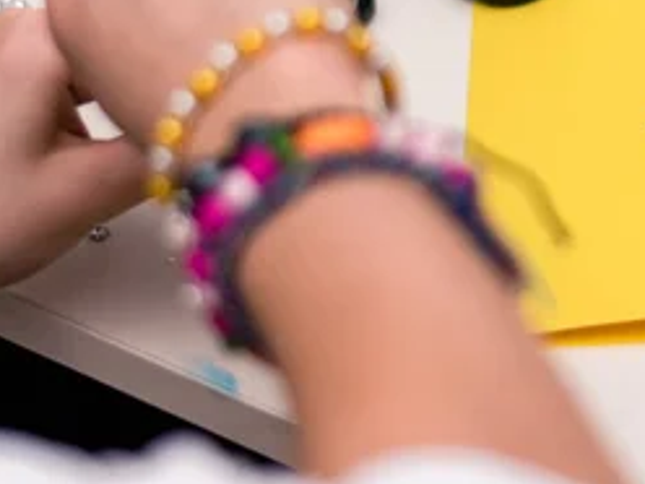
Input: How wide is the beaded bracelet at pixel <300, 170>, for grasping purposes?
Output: 7.2 cm
